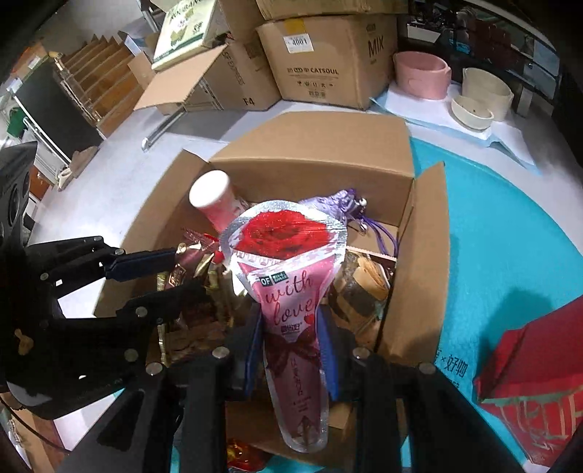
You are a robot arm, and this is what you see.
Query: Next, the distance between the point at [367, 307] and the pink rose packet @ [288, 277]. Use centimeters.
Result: It's about 10 centimeters.
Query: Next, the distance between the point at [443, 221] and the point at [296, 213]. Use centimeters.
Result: It's about 9 centimeters.
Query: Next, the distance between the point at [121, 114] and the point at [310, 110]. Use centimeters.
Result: It's about 161 centimeters.
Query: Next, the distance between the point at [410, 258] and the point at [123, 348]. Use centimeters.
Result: It's about 19 centimeters.
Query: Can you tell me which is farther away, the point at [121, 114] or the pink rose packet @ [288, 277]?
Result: The point at [121, 114], I'd say.
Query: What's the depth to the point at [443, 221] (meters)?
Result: That's 0.11 meters.
